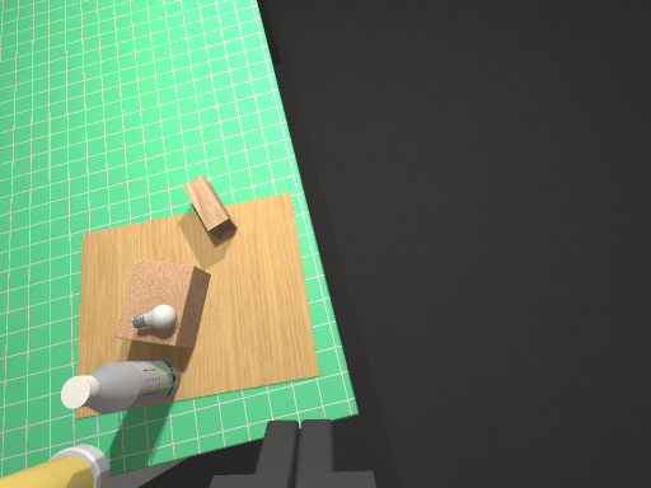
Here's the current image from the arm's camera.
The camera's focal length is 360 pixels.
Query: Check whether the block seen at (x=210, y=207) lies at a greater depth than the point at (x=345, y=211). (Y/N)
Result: N.
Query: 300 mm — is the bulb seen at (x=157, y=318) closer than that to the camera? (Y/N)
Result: N.
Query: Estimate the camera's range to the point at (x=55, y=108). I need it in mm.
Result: About 674 mm.
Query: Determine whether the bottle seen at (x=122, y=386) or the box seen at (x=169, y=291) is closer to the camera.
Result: The bottle.
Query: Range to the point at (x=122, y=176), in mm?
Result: About 617 mm.
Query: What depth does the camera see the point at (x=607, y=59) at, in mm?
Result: About 1511 mm.
